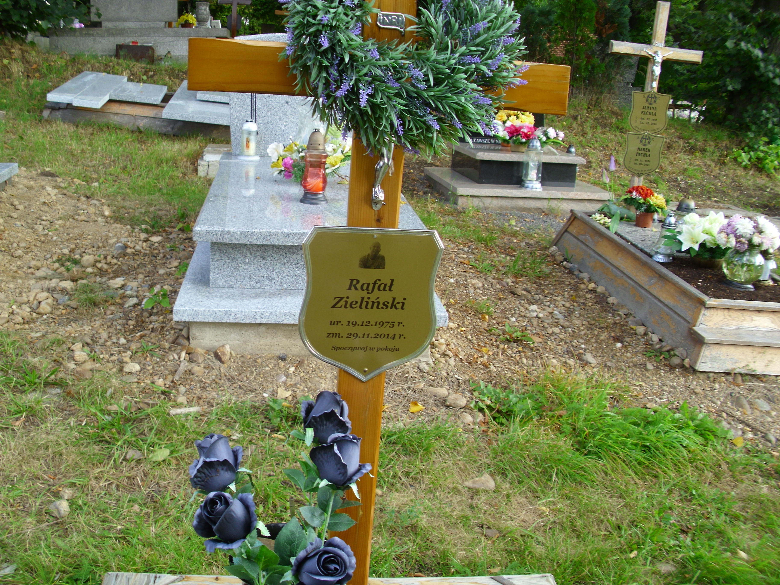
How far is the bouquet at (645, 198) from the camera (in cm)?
477.2
